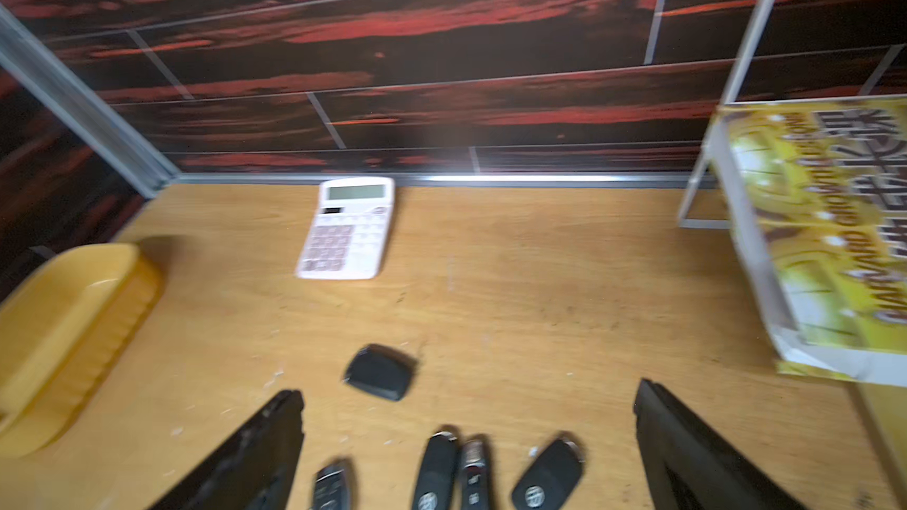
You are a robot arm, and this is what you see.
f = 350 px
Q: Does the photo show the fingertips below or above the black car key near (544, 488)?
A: above
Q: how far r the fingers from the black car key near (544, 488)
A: 25.9 centimetres
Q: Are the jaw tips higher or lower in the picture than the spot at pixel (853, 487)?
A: higher
